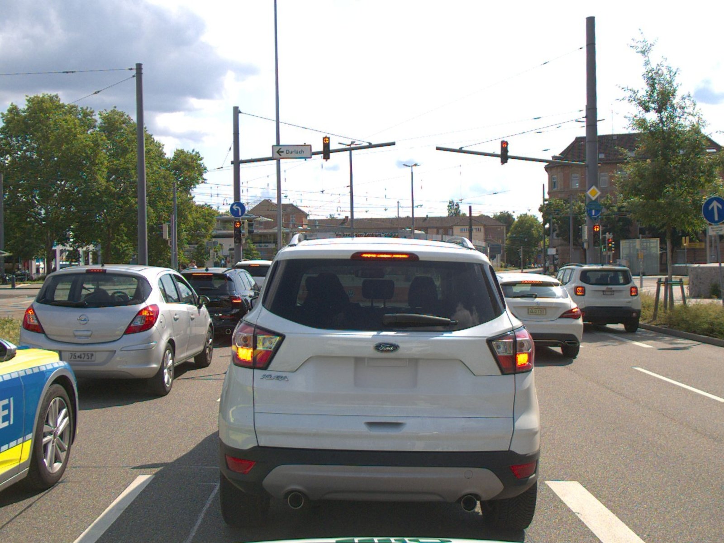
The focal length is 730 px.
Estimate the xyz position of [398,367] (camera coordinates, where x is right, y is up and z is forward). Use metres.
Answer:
(0.18, -0.45, 3.60)

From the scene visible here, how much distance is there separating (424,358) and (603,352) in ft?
36.1

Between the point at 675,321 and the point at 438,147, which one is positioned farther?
the point at 438,147

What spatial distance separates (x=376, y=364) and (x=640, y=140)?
18166 millimetres

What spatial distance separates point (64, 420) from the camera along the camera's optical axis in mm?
5081

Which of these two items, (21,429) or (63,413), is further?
(63,413)

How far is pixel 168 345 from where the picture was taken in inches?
334

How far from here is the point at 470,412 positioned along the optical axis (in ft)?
11.7

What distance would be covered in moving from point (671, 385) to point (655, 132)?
1235 centimetres

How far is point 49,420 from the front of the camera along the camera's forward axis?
15.9 ft

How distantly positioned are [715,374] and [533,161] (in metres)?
18.7

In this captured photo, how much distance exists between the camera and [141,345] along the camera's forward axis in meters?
8.16

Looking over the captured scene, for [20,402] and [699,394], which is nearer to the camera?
[20,402]

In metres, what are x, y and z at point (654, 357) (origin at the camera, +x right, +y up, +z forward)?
(5.17, -1.44, 12.96)

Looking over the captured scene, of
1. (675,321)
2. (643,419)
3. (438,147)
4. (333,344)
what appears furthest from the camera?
(438,147)

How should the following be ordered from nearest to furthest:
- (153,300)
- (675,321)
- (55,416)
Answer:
(55,416) < (153,300) < (675,321)

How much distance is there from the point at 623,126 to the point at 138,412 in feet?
56.8

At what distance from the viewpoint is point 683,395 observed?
909 centimetres

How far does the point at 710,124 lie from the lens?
2001cm

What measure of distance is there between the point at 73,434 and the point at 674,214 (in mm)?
16972

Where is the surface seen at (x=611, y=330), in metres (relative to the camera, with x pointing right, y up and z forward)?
(6.36, -1.43, 18.70)

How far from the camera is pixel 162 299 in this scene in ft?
28.5

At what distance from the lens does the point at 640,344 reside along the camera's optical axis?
1514 centimetres
